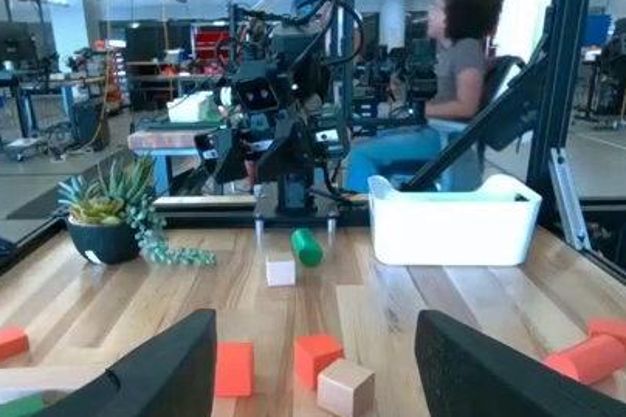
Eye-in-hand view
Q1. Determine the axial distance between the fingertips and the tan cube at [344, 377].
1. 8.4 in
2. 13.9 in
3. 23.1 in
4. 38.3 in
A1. 1. 8.4 in

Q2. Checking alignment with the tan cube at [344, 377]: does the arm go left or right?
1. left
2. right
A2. 2. right

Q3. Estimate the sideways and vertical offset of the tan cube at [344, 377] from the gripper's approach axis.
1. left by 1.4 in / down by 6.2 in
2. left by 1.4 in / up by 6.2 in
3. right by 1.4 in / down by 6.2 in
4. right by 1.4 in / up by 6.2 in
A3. 3. right by 1.4 in / down by 6.2 in

